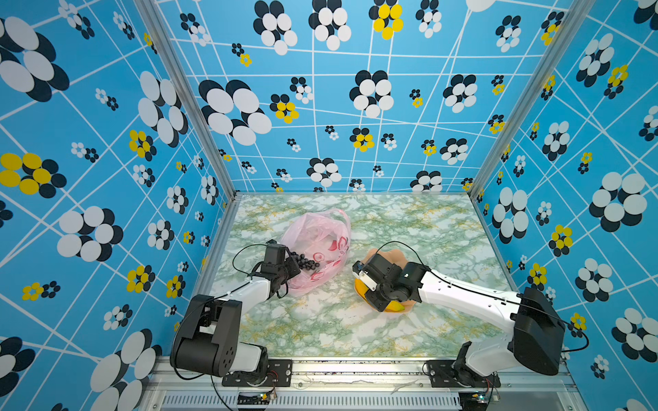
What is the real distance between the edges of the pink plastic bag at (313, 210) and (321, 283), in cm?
29.0
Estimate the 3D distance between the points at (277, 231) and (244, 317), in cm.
36.5
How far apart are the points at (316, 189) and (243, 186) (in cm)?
35.7
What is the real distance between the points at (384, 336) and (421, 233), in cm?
45.7
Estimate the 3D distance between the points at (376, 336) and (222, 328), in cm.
53.9
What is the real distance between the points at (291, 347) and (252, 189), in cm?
76.6
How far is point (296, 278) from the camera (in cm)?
87.7
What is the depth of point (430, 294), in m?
0.539
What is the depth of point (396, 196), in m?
1.216
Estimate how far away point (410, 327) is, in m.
0.840
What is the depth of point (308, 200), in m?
1.202
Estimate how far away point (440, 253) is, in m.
1.021
